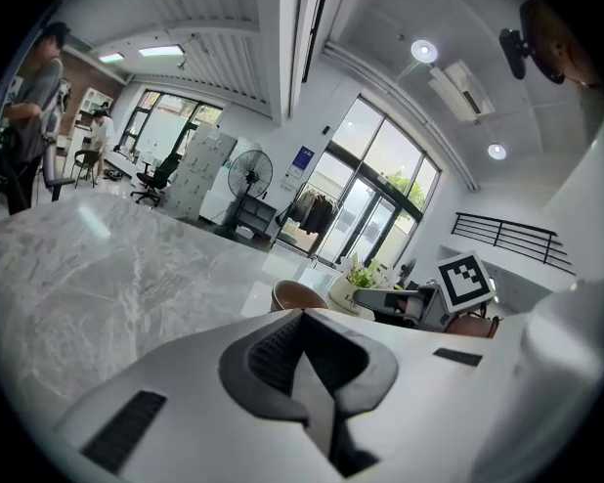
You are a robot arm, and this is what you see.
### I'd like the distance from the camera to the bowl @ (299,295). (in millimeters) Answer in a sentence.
Relative to the camera, the bowl @ (299,295) sits at a depth of 305 mm.

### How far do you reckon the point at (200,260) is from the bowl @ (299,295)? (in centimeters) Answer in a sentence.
The direct distance between the point at (200,260) and the bowl @ (299,295) works out to 23.0 cm.

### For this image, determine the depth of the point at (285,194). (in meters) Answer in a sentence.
The distance from the camera to the point at (285,194) is 2.999 m.

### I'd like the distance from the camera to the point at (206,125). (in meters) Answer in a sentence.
Looking through the camera, the point at (206,125) is about 2.101 m away.

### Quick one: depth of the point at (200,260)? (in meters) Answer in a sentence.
In camera coordinates, the point at (200,260) has a depth of 0.288 m.

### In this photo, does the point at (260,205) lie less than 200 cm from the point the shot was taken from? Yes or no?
No.

